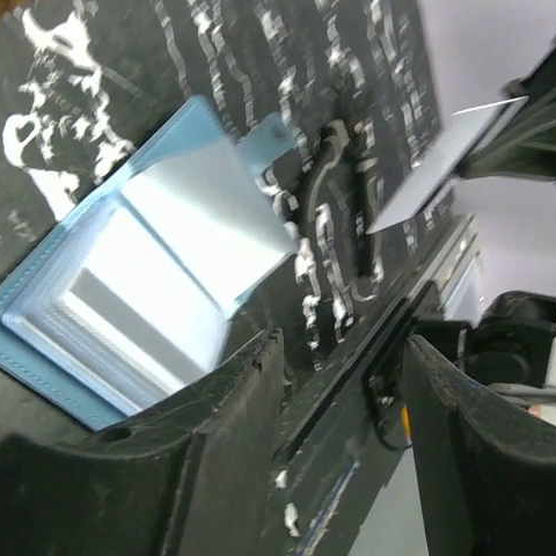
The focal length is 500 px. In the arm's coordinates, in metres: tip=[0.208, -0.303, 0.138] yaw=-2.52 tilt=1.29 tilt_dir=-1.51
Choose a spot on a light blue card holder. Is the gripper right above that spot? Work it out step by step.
Light blue card holder: at (178, 209)
Going straight down, the gripper lands at: (105, 334)
Gap right in the image: about 0.042 m
Gap up in the image: about 0.060 m
Image right, in the arm's axes = (cos(yaw), sin(yaw)) = (cos(-2.52), sin(-2.52)) = (-0.813, -0.582)
Image up, in the arm's axes = (-sin(yaw), cos(yaw)) = (0.582, -0.813)
Move = gap right * image right + gap up * image up = 0.042 * (-0.813, -0.582) + 0.060 * (0.582, -0.813) = (0.001, -0.073) m
Goal = tip + move = (0.208, -0.303) + (0.001, -0.073) = (0.209, -0.376) m
Distance to move = sqrt(0.001^2 + (-0.073)^2) = 0.073 m
Lined up (within 0.02 m)? 0.073 >= 0.02, so no
